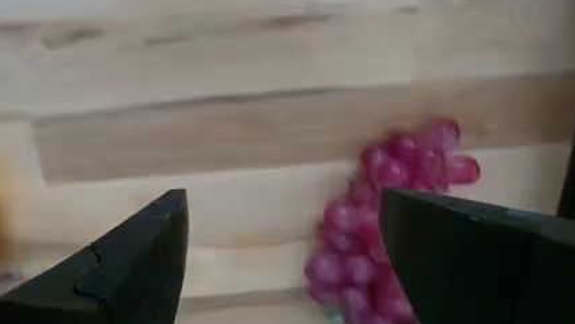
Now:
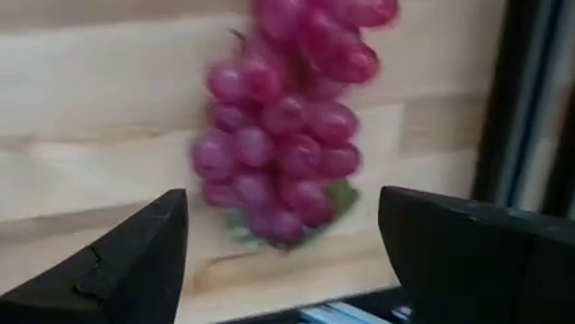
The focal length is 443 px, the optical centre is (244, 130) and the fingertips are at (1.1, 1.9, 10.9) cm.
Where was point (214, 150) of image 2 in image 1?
[325, 264]
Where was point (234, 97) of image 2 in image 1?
[345, 230]
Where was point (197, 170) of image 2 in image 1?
[307, 273]
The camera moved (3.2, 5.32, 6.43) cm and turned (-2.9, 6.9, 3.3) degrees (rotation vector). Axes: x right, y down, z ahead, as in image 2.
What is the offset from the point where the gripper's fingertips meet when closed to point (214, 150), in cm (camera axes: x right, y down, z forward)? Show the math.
Match in image 1: (325, 264)
Lens distortion: small
With the camera's turn undone = (325, 264) rotated by (2.9, -6.9, -3.3) degrees = (277, 235)
Parallax in y = 235 − 150 = 85 px
Pixels from centre = 235 − 130 = 105 px
Depth = (focal length × move down − pixels from centre × move ahead) ÷ parallax = (443 × 5.32 − 105 × 6.43) ÷ 85 = (2356.76 − 675.15) ÷ 85 = 1681.61 ÷ 85 = 19.8 cm
Right of the camera = (x − centre x) × depth ÷ focal length = (214 − 244) × 19.8 ÷ 443 = -1.3 cm
Down from the camera = (y − centre y) × depth ÷ focal length = (150 − 130) × 19.8 ÷ 443 = 0.9 cm
From the fingertips = (right, down, depth) − fingertips = (-1.3, 0.9, 19.8) − (1.1, 1.9, 10.9) = (-2.4, -1.0, 8.9) cm
Would closing now pinch that exact spot? no
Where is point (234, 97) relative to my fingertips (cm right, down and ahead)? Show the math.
Match in image 1: (345, 230)
Lens distortion: small
With the camera's turn undone = (345, 230) rotated by (2.9, -6.9, -3.3) degrees = (294, 201)
Parallax in y = 201 − 97 = 104 px
Pixels from centre = 201 − 130 = 71 px
Depth = (focal length × move down − pixels from centre × move ahead) ÷ parallax = (443 × 5.32 − 71 × 6.43) ÷ 104 = (2356.76 − 456.53) ÷ 104 = 1900.23 ÷ 104 = 18.3 cm
Right of the camera = (x − centre x) × depth ÷ focal length = (234 − 244) × 18.3 ÷ 443 = -0.4 cm
Down from the camera = (y − centre y) × depth ÷ focal length = (97 − 130) × 18.3 ÷ 443 = -1.4 cm
From the fingertips = (right, down, depth) − fingertips = (-0.4, -1.4, 18.3) − (1.1, 1.9, 10.9) = (-1.5, -3.3, 7.4) cm
Would closing now pinch that exact spot? no
